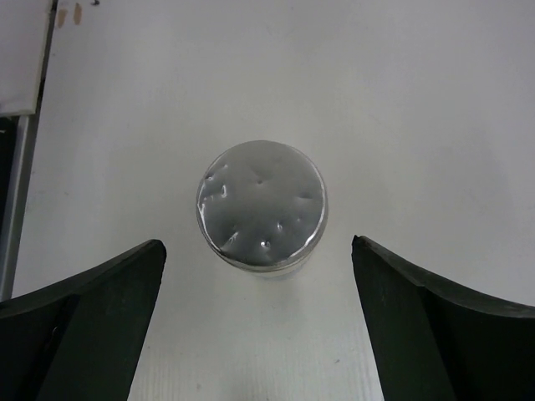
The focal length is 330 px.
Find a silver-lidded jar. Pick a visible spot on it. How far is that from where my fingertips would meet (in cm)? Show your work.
Where the fingertips would meet: pixel (257, 245), depth: about 14.9 cm
Silver-lidded jar: pixel (262, 195), depth: about 13.8 cm
Ahead = object depth - fingertip depth = 13.8 - 14.9 = -1.1 cm
Right of the fingertips: about 0.3 cm
Down from the fingertips: about -2.2 cm
Straight-line distance = sqrt(ahead^2 + right^2 + down^2) = sqrt((-1.1)^2 + 0.3^2 + (-2.2)^2) = 2.5 cm
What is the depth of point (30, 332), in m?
0.07
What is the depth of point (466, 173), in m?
0.29
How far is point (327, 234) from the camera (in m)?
0.28
